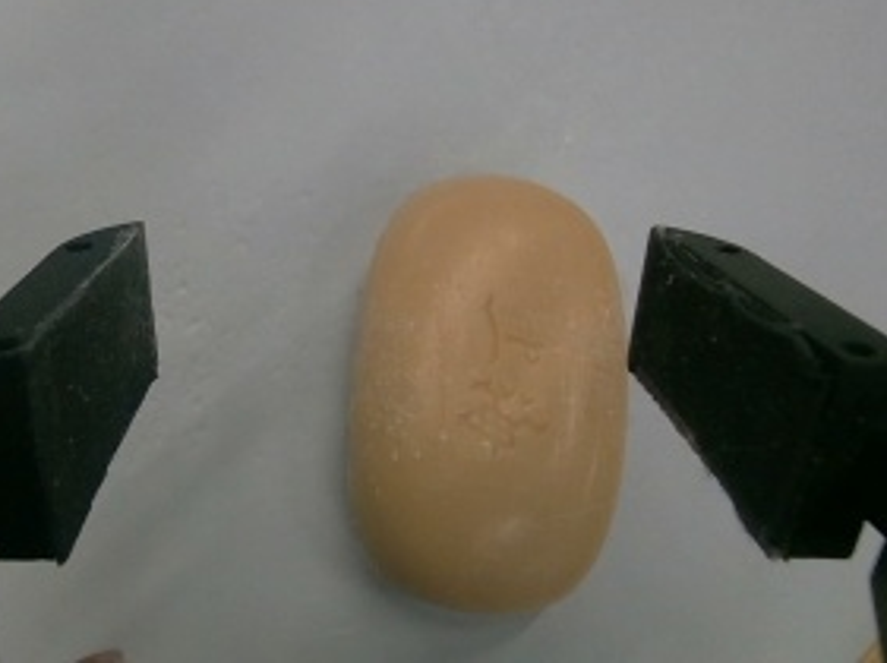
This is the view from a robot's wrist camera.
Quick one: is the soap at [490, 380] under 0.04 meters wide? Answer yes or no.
No.
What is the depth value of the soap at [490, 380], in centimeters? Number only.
13.7
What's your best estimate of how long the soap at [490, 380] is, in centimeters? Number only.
9.0
